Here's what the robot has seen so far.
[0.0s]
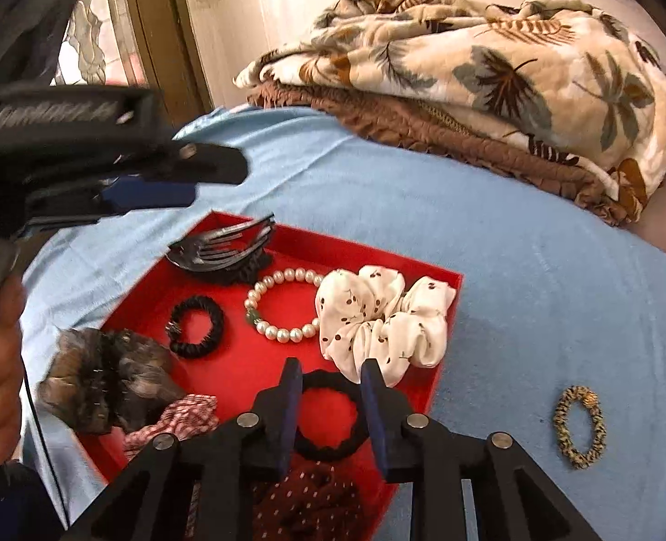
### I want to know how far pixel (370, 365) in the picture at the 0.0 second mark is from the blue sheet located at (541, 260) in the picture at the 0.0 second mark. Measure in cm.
23

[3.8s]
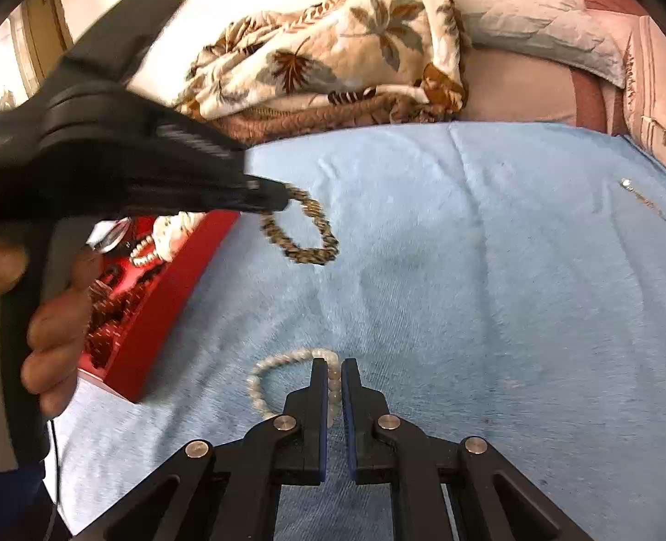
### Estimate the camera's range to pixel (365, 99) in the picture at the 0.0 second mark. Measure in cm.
43

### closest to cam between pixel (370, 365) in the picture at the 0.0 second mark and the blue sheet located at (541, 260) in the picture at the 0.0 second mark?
pixel (370, 365) in the picture at the 0.0 second mark

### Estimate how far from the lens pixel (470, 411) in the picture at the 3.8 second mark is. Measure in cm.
11

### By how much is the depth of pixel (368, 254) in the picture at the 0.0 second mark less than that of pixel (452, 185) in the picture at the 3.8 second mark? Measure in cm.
5

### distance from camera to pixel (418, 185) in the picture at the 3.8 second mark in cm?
27

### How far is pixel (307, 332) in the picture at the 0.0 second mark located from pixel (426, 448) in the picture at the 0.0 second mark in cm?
13

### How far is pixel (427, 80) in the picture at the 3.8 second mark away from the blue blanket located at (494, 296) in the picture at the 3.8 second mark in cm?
44

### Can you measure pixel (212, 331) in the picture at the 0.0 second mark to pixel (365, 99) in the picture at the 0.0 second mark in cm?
44

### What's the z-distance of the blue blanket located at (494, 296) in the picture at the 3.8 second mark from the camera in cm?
16

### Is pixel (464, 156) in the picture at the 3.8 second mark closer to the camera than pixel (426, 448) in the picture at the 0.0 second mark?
No

